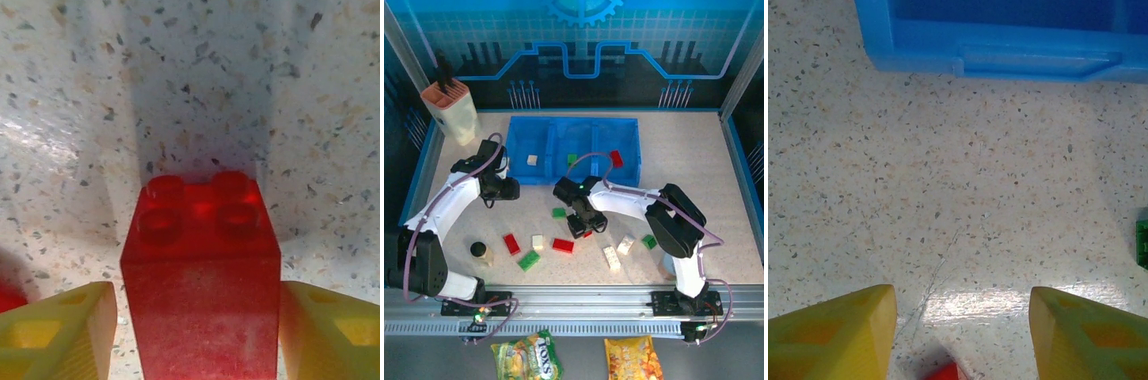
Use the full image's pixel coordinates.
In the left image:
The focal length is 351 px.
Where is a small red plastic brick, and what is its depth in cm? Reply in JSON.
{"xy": [199, 238], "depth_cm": 7.2}
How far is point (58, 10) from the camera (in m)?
0.078
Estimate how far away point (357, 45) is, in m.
0.080
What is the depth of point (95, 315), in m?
0.076
